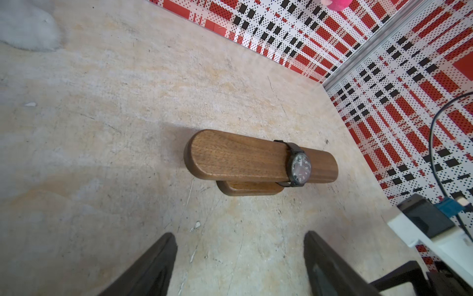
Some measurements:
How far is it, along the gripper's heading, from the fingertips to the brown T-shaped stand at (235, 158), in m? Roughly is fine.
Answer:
0.09 m in the pointing direction.
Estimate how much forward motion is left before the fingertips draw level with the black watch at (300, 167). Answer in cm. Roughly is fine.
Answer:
Roughly 12 cm.
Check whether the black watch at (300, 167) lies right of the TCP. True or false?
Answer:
True.
